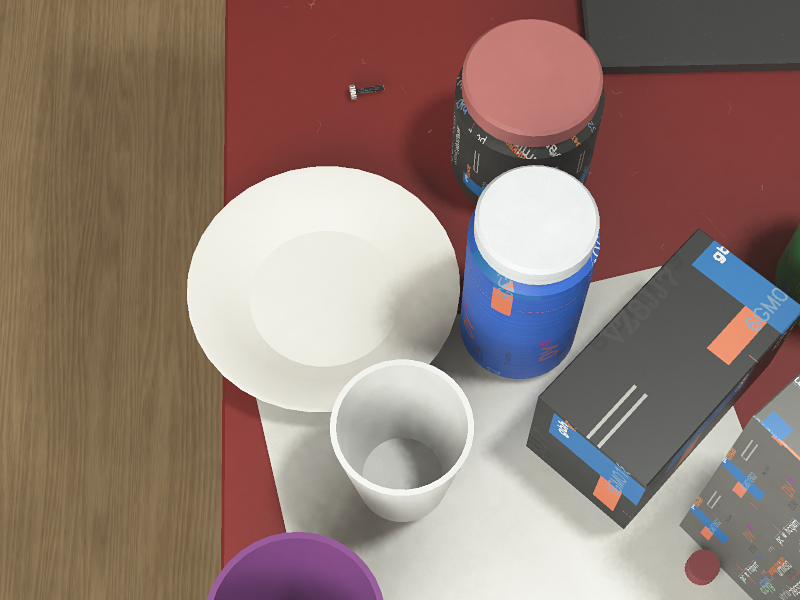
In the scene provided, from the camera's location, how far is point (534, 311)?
675 millimetres

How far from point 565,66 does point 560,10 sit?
0.147 m

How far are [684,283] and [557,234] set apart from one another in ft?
0.305

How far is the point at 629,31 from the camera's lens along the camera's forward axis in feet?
2.803

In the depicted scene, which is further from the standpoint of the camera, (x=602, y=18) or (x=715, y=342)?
(x=602, y=18)

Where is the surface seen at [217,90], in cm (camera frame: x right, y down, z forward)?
(-23.6, -27.1, 173.5)

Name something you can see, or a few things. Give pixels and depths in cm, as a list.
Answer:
- jar (526, 104): 73.2 cm
- plate (320, 284): 78.6 cm

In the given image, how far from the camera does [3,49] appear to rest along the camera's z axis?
176.4 centimetres

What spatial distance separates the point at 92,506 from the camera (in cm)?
150.0

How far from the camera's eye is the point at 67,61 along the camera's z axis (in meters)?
1.756

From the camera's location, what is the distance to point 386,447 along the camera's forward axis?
743 mm

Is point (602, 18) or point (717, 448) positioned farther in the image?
point (602, 18)

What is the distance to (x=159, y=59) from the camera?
175.6 centimetres

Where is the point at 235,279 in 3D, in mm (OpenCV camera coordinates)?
(-96, -12, 782)

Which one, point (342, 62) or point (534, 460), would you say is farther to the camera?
point (342, 62)

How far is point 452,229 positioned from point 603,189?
97 millimetres

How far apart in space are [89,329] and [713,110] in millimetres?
951

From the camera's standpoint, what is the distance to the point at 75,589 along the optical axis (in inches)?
57.51
